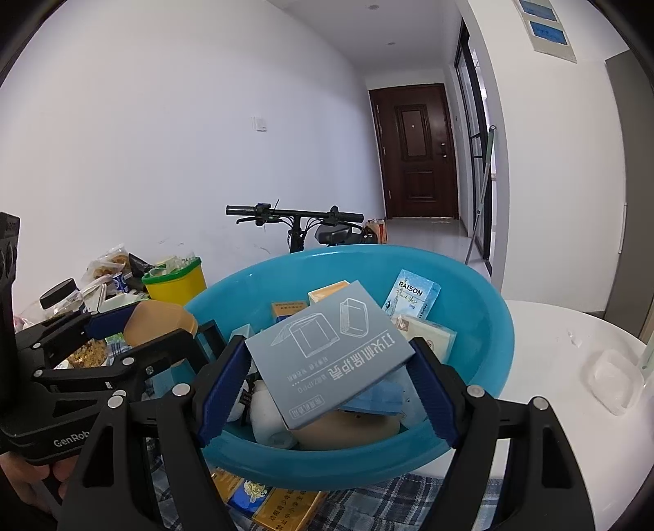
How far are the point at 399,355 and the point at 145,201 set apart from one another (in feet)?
2.94

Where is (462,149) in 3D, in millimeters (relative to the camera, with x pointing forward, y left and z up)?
(2570, -1743, 1581)

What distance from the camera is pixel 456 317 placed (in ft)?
0.79

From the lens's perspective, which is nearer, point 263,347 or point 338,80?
point 263,347

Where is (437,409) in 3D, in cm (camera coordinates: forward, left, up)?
(7.4, -4.0, -4.9)

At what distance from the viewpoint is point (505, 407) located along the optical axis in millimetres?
63

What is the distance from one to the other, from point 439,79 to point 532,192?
3.09 meters

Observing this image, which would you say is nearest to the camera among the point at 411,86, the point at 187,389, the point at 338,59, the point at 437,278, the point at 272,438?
the point at 187,389

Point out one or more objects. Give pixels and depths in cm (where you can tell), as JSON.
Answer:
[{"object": "white table", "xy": [552, 335]}, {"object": "grey-blue printed box", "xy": [327, 351], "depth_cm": 10.3}, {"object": "turquoise plastic basin", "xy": [478, 311], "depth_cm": 20.3}]

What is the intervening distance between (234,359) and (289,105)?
67.85 inches

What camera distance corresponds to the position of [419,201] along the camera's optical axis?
365.9cm

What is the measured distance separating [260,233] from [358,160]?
6.373 feet

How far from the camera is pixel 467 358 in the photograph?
0.624 ft

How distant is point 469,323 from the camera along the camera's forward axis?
21.2cm

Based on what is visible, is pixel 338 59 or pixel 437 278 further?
pixel 338 59

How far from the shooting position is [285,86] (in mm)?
1301

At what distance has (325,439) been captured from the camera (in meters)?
0.14

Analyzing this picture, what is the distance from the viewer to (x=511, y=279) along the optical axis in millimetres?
1167
